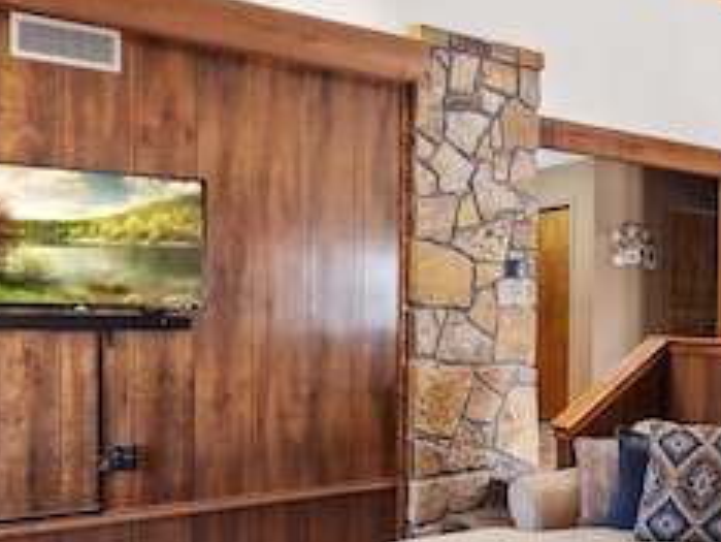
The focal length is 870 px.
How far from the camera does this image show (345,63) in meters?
4.64

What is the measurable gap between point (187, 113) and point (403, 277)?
1.34 m

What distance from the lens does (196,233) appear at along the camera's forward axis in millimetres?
4385

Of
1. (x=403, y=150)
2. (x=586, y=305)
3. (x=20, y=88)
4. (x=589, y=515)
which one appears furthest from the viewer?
(x=586, y=305)

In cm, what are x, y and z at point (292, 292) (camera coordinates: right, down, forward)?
(-30, 12, 462)

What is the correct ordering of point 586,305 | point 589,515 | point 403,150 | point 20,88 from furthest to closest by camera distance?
1. point 586,305
2. point 403,150
3. point 20,88
4. point 589,515

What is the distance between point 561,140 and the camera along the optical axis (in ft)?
17.7

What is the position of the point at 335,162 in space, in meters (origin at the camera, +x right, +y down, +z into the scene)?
(-0.09, -0.55, 4.72)

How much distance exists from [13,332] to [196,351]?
2.43 feet

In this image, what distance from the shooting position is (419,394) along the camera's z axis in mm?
4812

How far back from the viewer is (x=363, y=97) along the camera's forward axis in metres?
4.81

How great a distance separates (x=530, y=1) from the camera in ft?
17.6

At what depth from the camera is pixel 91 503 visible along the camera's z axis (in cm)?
421

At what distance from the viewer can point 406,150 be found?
4876mm

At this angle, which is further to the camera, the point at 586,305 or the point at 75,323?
the point at 586,305

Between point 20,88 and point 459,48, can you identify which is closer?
point 20,88

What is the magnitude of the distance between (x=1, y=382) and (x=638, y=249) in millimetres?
5196

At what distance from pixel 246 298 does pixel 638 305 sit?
4362 millimetres

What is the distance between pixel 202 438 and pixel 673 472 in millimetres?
2306

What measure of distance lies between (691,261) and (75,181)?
18.2 ft

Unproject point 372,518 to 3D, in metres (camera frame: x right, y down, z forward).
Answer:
(0.09, 1.35, 4.77)

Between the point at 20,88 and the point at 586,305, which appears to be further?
the point at 586,305

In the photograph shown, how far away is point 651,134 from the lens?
226 inches
